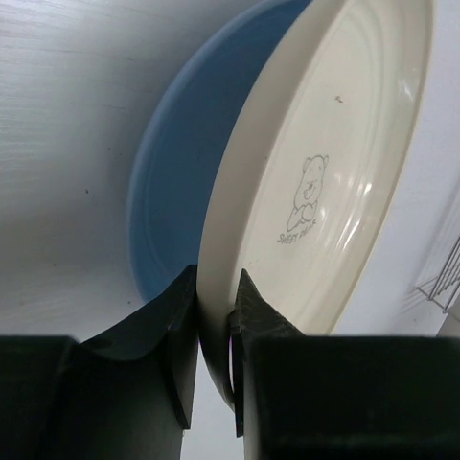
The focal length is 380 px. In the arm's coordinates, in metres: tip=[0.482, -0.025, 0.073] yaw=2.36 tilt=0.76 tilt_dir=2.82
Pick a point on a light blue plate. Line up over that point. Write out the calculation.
Light blue plate: at (179, 182)
Spot straight below the gripper: (145, 220)
Gap right in the image ~ 0.021 m
Gap up in the image ~ 0.014 m
Image right, in the arm's axes = (cos(yaw), sin(yaw)) = (cos(2.36), sin(2.36)) = (-0.710, 0.704)
Image up, in the arm's axes = (-sin(yaw), cos(yaw)) = (-0.704, -0.710)
Move = gap right * image right + gap up * image up = 0.021 * (-0.710, 0.704) + 0.014 * (-0.704, -0.710) = (-0.025, 0.005) m
New position = tip + move = (0.482, -0.025) + (-0.025, 0.005) = (0.457, -0.020) m
Length of the move = sqrt((-0.025)**2 + 0.005**2) = 0.025 m
Lined up before moving (within 0.02 m)? 0.025 >= 0.02, so no
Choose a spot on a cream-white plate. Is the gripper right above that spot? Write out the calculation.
Cream-white plate: at (333, 172)
Spot straight below the gripper: (145, 220)
Gap right in the image ~ 0.097 m
Gap up in the image ~ 0.010 m
Image right, in the arm's axes = (cos(yaw), sin(yaw)) = (cos(2.36), sin(2.36)) = (-0.710, 0.704)
Image up, in the arm's axes = (-sin(yaw), cos(yaw)) = (-0.704, -0.710)
Move = gap right * image right + gap up * image up = 0.097 * (-0.710, 0.704) + 0.010 * (-0.704, -0.710) = (-0.076, 0.061) m
New position = tip + move = (0.482, -0.025) + (-0.076, 0.061) = (0.406, 0.036) m
Length of the move = sqrt((-0.076)**2 + 0.061**2) = 0.097 m
Lined up (within 0.02 m)? 0.097 >= 0.02, so no
